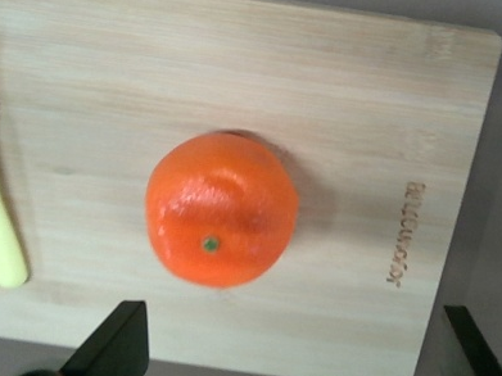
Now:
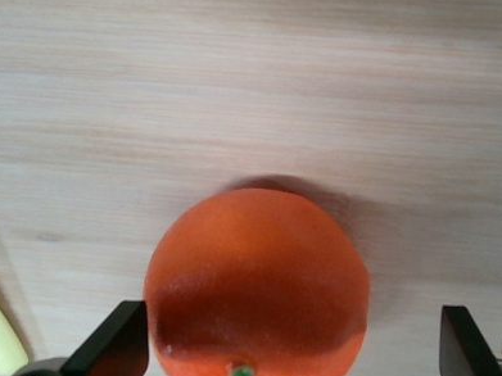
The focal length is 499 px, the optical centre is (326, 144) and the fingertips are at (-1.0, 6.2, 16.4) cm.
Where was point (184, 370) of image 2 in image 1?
[171, 244]
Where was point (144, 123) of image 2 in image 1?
[150, 87]
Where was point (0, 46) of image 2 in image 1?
[56, 25]
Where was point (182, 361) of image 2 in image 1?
[170, 235]
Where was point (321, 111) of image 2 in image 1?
[273, 86]
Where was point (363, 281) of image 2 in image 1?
[294, 198]
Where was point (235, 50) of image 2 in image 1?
[220, 41]
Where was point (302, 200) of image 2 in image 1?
[257, 144]
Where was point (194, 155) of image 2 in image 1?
[183, 112]
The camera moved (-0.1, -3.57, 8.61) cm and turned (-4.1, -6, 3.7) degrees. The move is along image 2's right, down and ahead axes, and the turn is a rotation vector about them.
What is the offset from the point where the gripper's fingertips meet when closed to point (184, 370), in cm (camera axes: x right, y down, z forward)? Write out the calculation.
Same point in image 1: (171, 244)
Lens distortion: small
Without the rotation = (171, 244) rotated by (4.1, 6, -3.7) degrees = (233, 213)
Disparity in y = 213 − 370 = -157 px
Pixels from centre = 213 − 144 = 69 px
Depth = (focal length × move down − pixels from centre × move ahead) ÷ disparity = (499 × (-3.57) − 69 × 8.61) ÷ (-157) = (-1781.43 − 594.09) ÷ (-157) = -2375.52 ÷ (-157) = 15.1 cm
Right of the camera = (x − centre x) × depth ÷ focal length = (184 − 326) × 15.1 ÷ 499 = -4.3 cm
Down from the camera = (y − centre y) × depth ÷ focal length = (370 − 144) × 15.1 ÷ 499 = 6.8 cm
From the fingertips = (right, down, depth) − fingertips = (-4.3, 6.8, 15.1) − (-1.0, 6.2, 16.4) = (-3.3, 0.6, -1.3) cm
Would closing now pinch that exact spot? maybe
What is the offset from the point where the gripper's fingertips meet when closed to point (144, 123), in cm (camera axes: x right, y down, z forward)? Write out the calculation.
Same point in image 1: (150, 87)
Lens distortion: small
Without the rotation = (150, 87) rotated by (4.1, 6, -3.7) degrees = (201, 62)
Disparity in y = 62 − 123 = -61 px
Pixels from centre = 62 − 144 = -82 px
Depth = (focal length × move down − pixels from centre × move ahead) ÷ disparity = (499 × (-3.57) − (-82) × 8.61) ÷ (-61) = (-1781.43 − (-706.02)) ÷ (-61) = -1075.41 ÷ (-61) = 17.6 cm
Right of the camera = (x − centre x) × depth ÷ focal length = (144 − 326) × 17.6 ÷ 499 = -6.4 cm
Down from the camera = (y − centre y) × depth ÷ focal length = (123 − 144) × 17.6 ÷ 499 = -0.7 cm
From the fingertips = (right, down, depth) − fingertips = (-6.4, -0.7, 17.6) − (-1.0, 6.2, 16.4) = (-5.4, -6.9, 1.2) cm
Would closing now pinch that exact spot? no
